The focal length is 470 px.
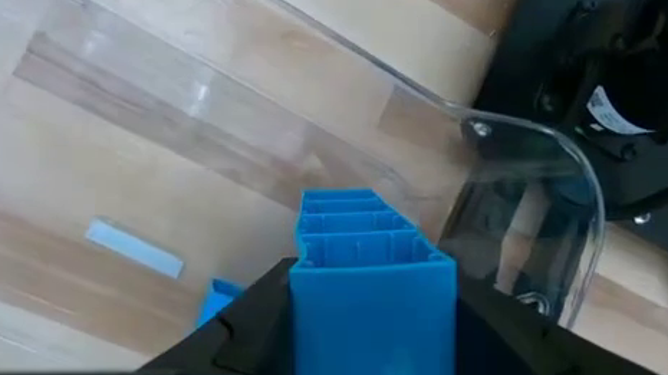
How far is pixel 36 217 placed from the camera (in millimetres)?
201

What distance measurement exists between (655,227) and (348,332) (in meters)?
0.25

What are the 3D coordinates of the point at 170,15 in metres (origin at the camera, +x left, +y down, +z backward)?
(0.076, -0.080, -0.217)

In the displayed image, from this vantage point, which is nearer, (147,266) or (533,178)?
(147,266)

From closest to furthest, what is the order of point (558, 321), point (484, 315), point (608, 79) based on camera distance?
point (484, 315) < point (608, 79) < point (558, 321)

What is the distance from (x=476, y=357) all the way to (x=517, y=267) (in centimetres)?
18.6

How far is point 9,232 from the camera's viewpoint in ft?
0.65

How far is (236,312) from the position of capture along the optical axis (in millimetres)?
76

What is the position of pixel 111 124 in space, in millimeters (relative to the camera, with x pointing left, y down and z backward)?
(101, -29, -210)

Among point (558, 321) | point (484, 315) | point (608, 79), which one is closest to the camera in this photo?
point (484, 315)

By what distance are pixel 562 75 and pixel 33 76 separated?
239 mm

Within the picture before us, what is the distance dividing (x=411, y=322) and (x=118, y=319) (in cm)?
17.1

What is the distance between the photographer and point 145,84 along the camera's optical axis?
8.42 inches

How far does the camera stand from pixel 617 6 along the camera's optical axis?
0.20 m

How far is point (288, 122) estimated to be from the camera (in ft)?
0.76

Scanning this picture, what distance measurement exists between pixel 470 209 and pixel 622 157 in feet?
0.27

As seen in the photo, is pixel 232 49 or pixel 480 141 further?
pixel 480 141

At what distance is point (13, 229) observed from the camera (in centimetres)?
19.8

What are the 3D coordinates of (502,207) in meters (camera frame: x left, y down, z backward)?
(-0.090, 0.011, -0.252)

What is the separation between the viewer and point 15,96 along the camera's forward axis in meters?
0.20

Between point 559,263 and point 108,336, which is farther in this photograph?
point 559,263

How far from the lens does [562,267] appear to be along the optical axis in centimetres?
24.9

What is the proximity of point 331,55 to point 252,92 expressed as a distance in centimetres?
4.5
